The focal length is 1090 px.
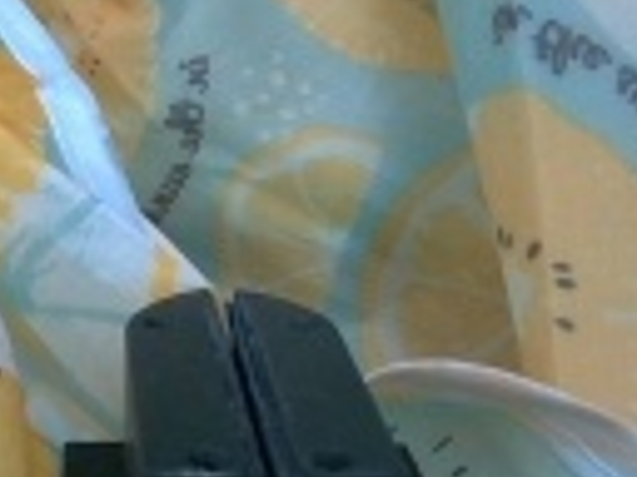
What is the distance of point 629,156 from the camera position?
0.136 meters

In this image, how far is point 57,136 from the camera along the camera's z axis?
138mm

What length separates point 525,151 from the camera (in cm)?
13.5

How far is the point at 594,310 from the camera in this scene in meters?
0.131

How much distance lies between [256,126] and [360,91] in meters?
0.016

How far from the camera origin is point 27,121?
0.135 m

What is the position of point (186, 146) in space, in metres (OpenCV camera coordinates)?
(-0.020, -0.014, 0.165)

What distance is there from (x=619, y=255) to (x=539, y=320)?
1.9cm

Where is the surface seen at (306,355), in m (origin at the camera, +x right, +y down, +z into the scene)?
(-0.001, 0.010, 0.097)

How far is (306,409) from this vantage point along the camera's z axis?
0.288ft

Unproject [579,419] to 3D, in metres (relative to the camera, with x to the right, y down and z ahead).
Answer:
(0.022, 0.016, 0.098)

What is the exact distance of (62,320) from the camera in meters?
0.124

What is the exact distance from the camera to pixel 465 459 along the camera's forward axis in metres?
0.110

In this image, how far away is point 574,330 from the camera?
0.123 m
